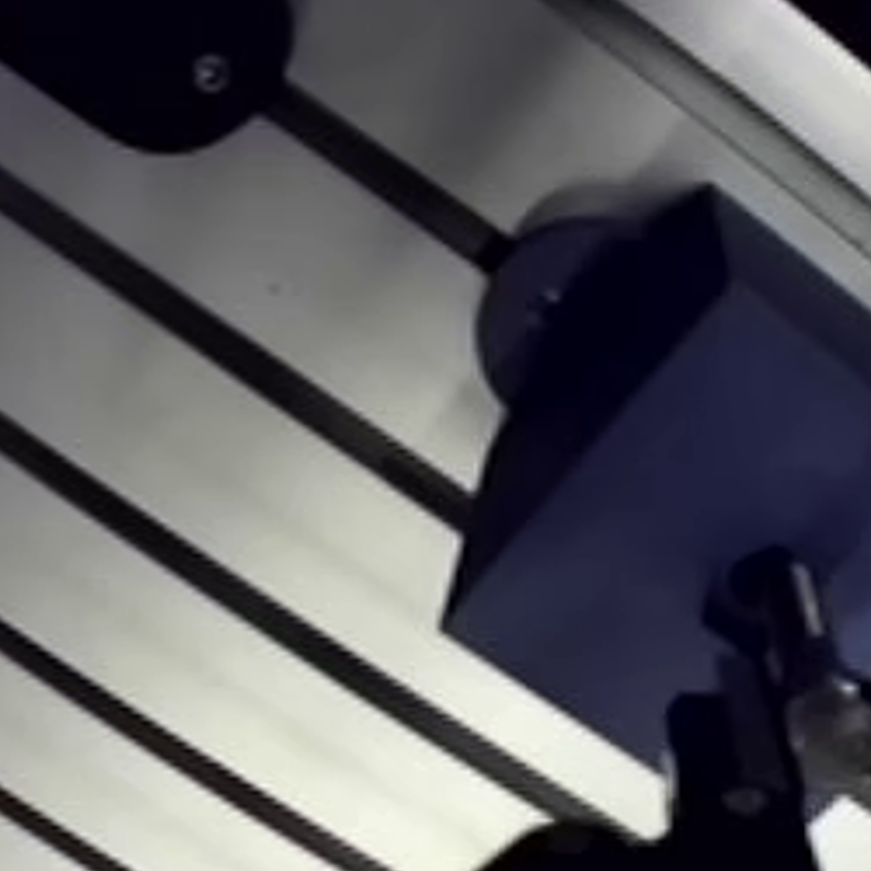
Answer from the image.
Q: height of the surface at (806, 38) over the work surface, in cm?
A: 0.0 cm
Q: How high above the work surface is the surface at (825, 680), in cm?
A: 10.8 cm
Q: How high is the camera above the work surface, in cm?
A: 25.4 cm
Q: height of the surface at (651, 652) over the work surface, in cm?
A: 7.1 cm
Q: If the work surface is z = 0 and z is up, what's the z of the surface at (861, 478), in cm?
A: 7.1 cm
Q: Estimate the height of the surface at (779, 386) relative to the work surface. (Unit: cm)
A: 7.1 cm
